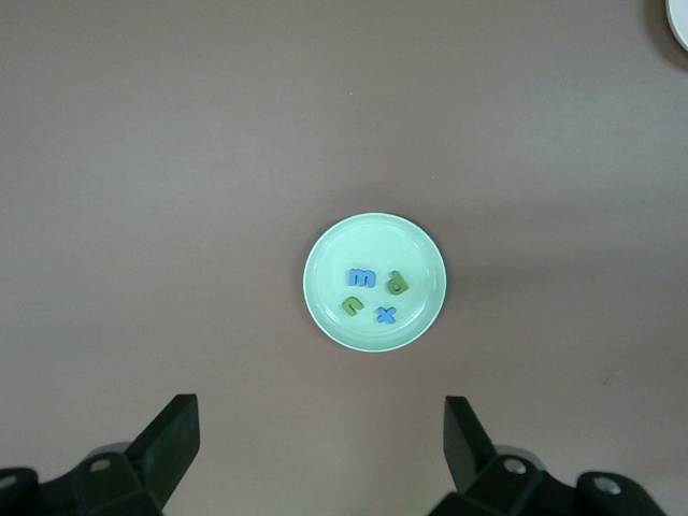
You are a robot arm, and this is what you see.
The green plate has a width of 200mm.
By my estimate, the green plate is 603mm from the camera.
